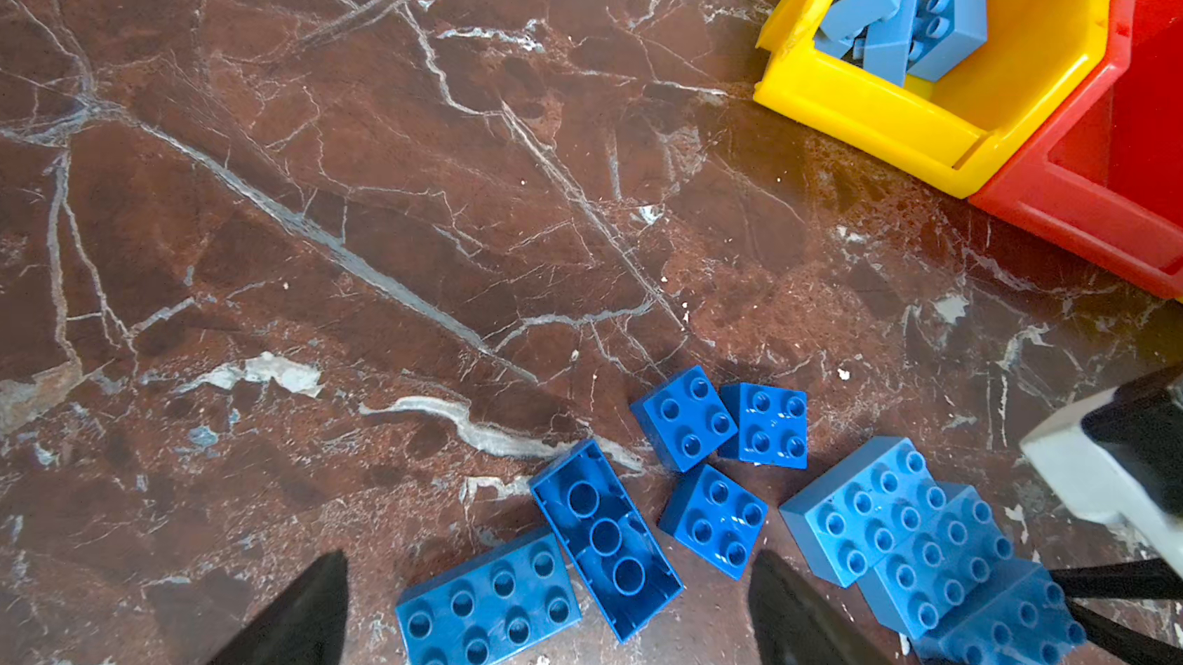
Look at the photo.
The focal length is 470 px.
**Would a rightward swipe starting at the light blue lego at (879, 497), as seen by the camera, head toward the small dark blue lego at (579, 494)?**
no

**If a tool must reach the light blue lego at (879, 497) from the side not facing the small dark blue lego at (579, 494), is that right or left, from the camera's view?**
right

